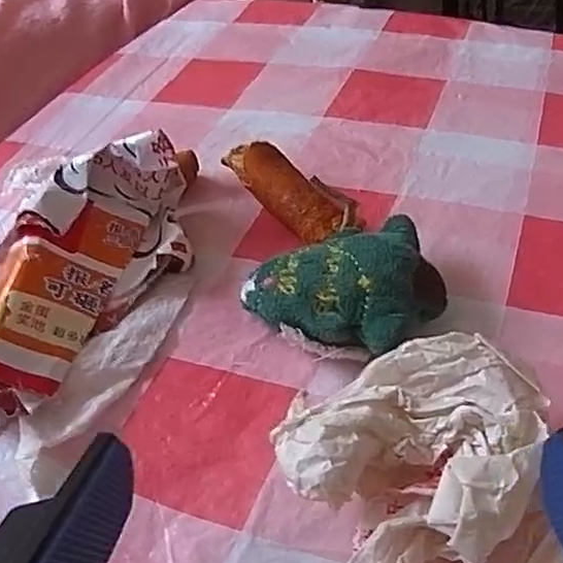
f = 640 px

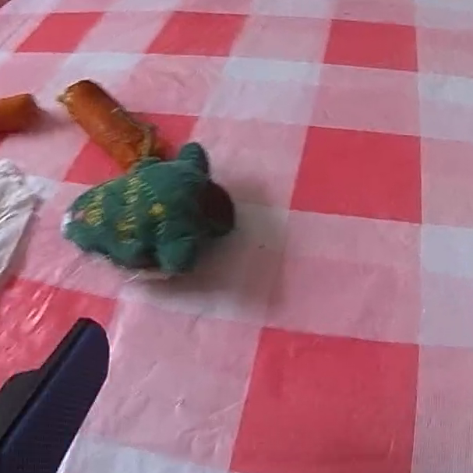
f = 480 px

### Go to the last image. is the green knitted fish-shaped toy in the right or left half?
Left

